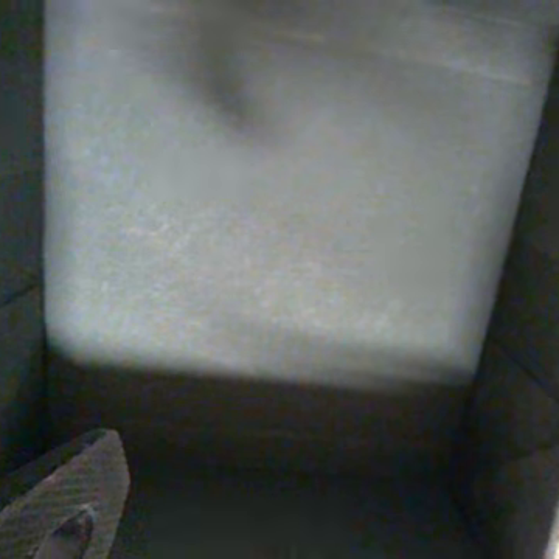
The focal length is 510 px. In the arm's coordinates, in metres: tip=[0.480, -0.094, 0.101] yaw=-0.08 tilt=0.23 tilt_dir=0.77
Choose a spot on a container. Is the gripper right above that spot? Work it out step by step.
Container: pixel (289, 233)
Where the gripper would land: (308, 289)
Error right in the picture ≈ -0.007 m
Error up in the picture ≈ 0.023 m
Picture right, in the arm's axes = (cos(yaw), sin(yaw)) = (cos(-0.08), sin(-0.08)) = (0.997, -0.080)
Picture up, in the arm's axes = (-sin(yaw), cos(yaw)) = (0.080, 0.997)
Move = error right * picture right + error up * picture up = -0.007 * (0.997, -0.080) + 0.023 * (0.080, 0.997) = (-0.005, 0.023) m
Target = tip + move = (0.480, -0.094) + (-0.005, 0.023) = (0.475, -0.071) m
Length of the move = sqrt((-0.005)^2 + 0.023^2) = 0.024 m
Lined up (within 0.02 m)? 0.024 >= 0.02, so no
